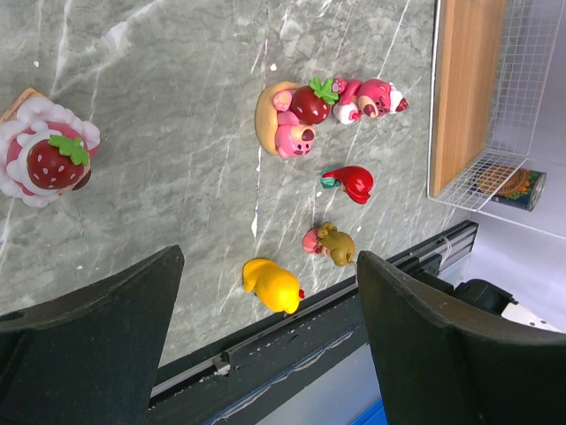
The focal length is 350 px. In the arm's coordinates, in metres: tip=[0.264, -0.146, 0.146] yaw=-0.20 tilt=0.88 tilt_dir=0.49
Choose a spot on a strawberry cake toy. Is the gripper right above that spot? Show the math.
Strawberry cake toy: pixel (48, 146)
Going straight down, the gripper lands at: (142, 186)
Offset right in the image ≈ -0.061 m
Offset up in the image ≈ 0.045 m
Image right, in the arm's axes = (cos(yaw), sin(yaw)) = (cos(-0.20), sin(-0.20)) = (0.980, -0.199)
Image up, in the arm's axes = (-sin(yaw), cos(yaw)) = (0.199, 0.980)
Move = offset right * image right + offset up * image up = -0.061 * (0.980, -0.199) + 0.045 * (0.199, 0.980) = (-0.051, 0.056) m
Target = tip + move = (0.264, -0.146) + (-0.051, 0.056) = (0.213, -0.090) m
Length of the move = sqrt((-0.051)^2 + 0.056^2) = 0.076 m
Lined up (within 0.02 m)? 0.076 >= 0.02, so no
